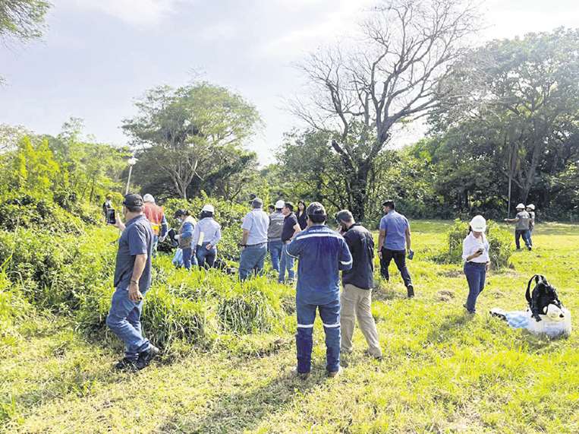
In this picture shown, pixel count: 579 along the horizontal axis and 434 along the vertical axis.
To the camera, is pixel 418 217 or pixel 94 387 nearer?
pixel 94 387

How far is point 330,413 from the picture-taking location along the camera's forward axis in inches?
123

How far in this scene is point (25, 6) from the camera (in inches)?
370

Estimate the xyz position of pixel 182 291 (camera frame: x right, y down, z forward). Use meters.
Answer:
(-1.48, 1.03, 5.10)

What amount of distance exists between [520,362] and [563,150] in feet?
101

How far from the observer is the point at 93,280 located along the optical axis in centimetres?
550

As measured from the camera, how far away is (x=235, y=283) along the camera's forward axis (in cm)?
552

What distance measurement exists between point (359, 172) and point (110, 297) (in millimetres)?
15800

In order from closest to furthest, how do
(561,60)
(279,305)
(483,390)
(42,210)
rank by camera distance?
(483,390)
(279,305)
(42,210)
(561,60)

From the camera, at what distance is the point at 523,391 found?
345 cm

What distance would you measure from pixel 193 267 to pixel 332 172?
14.0 metres

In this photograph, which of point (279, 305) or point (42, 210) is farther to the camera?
point (42, 210)

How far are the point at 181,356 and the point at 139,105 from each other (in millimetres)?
29639

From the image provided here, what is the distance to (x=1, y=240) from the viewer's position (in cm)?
596

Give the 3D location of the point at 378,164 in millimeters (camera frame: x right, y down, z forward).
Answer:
(4492, -2649, 18672)

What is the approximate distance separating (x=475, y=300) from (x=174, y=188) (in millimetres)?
30530

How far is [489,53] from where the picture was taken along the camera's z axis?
2305 centimetres

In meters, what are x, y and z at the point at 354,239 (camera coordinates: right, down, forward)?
(0.73, 0.25, 4.19)

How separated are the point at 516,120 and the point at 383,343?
26895 mm

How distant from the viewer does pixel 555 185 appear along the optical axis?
2606 centimetres

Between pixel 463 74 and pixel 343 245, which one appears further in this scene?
pixel 463 74

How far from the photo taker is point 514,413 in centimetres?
316

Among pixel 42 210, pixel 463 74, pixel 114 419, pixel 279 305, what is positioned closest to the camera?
pixel 114 419
